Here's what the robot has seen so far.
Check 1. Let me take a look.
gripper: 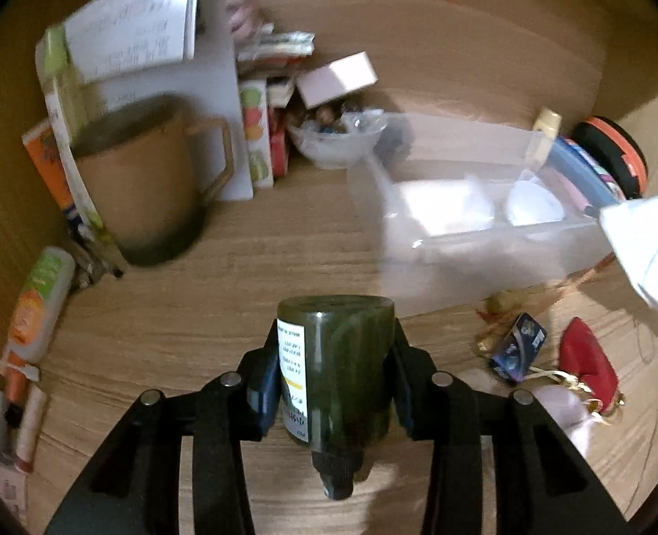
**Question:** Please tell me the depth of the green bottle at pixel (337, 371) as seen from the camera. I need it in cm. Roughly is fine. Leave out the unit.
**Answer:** 8

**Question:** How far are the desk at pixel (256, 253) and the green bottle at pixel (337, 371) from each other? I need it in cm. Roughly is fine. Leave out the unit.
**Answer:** 15

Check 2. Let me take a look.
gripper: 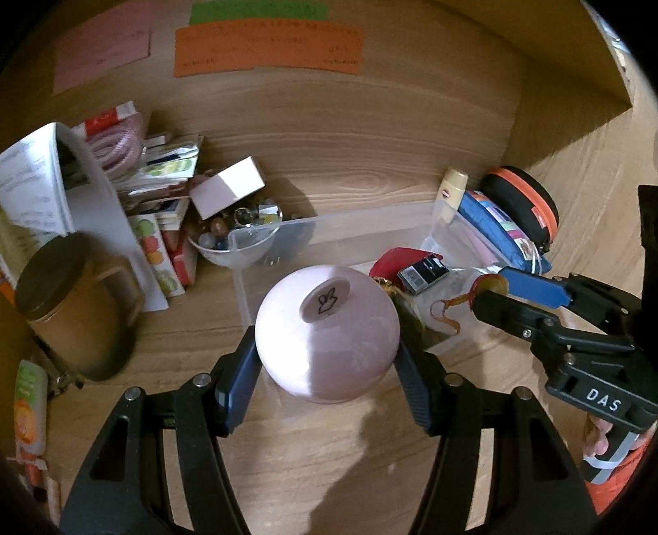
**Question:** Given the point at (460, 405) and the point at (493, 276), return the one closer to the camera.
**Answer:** point at (460, 405)

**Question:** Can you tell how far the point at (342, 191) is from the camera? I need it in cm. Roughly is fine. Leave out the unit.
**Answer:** 35

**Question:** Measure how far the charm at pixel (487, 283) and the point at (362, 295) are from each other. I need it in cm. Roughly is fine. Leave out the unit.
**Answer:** 9

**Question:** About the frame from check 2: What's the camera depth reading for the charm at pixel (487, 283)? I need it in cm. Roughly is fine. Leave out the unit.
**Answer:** 13

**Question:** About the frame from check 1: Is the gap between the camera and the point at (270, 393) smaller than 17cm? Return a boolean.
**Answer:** True

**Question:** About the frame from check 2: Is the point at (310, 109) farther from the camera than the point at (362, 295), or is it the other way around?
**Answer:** point at (310, 109)

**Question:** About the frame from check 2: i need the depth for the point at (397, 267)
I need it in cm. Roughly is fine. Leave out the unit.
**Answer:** 24

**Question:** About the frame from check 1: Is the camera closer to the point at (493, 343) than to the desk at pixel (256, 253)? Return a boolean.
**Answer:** True

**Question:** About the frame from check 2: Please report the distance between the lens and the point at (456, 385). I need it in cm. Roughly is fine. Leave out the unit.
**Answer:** 7

